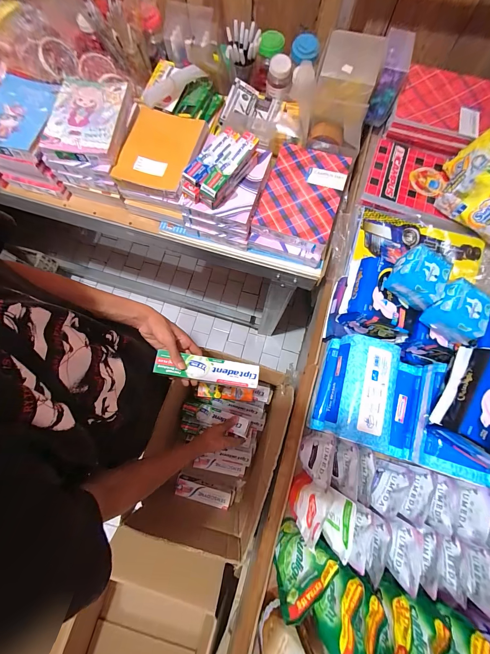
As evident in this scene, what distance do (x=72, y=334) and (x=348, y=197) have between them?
706 millimetres

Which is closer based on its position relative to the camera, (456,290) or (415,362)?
(456,290)

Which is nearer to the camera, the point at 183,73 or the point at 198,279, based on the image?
the point at 183,73

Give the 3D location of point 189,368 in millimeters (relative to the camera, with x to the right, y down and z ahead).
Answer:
(-109, 82, 530)

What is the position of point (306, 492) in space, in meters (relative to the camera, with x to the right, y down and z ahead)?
(0.110, 0.296, 0.481)

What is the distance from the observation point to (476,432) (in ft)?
1.286

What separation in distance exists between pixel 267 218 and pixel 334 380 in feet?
1.258

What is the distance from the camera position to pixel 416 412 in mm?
536

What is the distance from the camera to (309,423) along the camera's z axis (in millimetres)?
556

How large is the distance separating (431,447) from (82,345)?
585 mm

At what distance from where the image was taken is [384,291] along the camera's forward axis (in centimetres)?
49.8

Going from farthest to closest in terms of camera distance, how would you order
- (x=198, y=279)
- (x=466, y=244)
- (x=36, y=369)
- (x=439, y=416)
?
(x=198, y=279) > (x=466, y=244) > (x=439, y=416) > (x=36, y=369)

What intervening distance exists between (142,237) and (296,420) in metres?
0.608

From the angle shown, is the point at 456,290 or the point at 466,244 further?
the point at 466,244

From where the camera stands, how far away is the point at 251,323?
130.1cm

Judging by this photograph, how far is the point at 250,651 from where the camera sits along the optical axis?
1.609 feet

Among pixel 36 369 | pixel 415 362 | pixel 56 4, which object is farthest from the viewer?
pixel 56 4

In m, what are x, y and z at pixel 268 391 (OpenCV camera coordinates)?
(0.071, 0.193, 0.802)

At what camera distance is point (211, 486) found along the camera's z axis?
0.794 meters

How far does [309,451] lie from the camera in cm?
51.4

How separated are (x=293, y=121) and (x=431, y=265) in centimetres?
52.4

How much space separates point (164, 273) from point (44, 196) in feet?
2.679

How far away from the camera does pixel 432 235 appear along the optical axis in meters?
0.657
